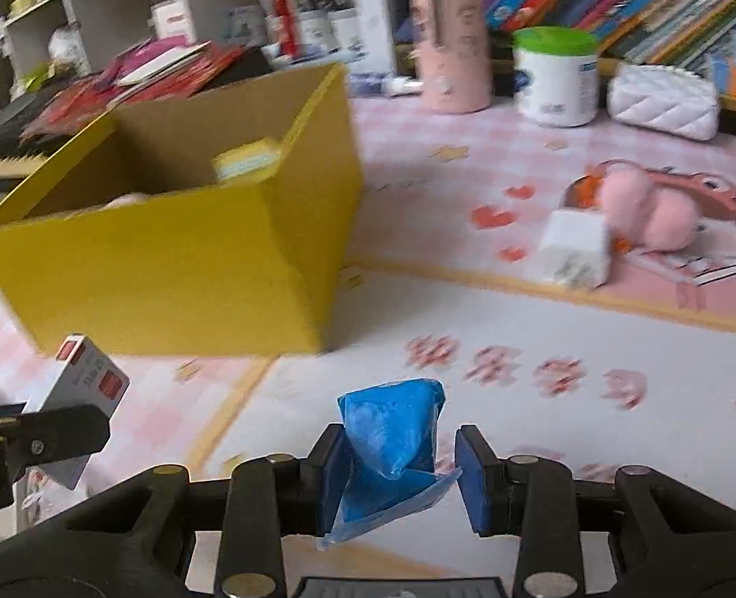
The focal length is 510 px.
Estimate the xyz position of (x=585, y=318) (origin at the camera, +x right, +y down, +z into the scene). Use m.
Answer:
(0.133, 0.012, 0.295)

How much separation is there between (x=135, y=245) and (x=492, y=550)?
0.775 ft

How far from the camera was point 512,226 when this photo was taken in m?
0.38

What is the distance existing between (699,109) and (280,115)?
42.0 cm

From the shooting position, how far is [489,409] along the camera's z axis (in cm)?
25.8

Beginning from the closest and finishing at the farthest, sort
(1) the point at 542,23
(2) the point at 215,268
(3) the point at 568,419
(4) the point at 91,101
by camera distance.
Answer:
(3) the point at 568,419
(2) the point at 215,268
(1) the point at 542,23
(4) the point at 91,101

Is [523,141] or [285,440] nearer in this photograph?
[285,440]

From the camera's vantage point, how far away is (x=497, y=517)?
0.298 ft

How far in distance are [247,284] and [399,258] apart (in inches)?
5.17

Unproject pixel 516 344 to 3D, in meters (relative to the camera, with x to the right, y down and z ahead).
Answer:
(0.087, 0.026, 0.290)

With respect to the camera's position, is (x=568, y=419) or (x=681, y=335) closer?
(x=568, y=419)

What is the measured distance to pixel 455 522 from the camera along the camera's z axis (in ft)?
0.70

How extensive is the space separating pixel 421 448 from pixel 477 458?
0.03 m

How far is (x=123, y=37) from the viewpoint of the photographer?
1057 mm

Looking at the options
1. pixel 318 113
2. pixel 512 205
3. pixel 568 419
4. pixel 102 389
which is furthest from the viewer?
pixel 512 205

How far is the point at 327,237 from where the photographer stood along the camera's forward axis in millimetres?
330

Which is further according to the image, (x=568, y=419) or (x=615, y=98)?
(x=615, y=98)

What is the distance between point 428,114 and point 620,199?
1.039ft

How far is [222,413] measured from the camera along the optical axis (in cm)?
28.3

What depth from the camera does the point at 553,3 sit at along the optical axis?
1.834 feet

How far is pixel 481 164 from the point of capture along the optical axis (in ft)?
1.52

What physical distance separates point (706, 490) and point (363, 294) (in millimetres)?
242

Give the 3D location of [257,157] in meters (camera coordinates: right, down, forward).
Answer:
(-0.079, -0.100, 0.349)
